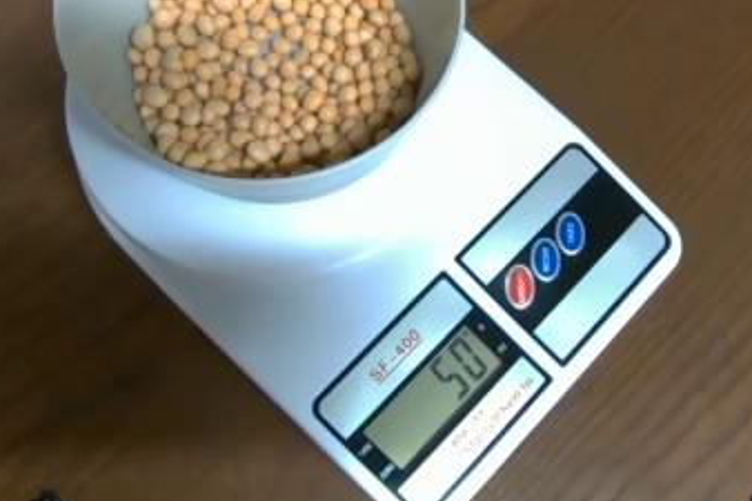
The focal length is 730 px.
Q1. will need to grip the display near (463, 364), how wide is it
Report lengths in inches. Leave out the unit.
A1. 0.7

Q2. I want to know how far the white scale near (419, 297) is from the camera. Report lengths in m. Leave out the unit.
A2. 0.257

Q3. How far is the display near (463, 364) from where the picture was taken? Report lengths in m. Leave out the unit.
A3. 0.256

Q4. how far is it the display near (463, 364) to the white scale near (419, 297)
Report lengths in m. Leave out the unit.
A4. 0.028

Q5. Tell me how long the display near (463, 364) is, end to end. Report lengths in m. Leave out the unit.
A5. 0.052

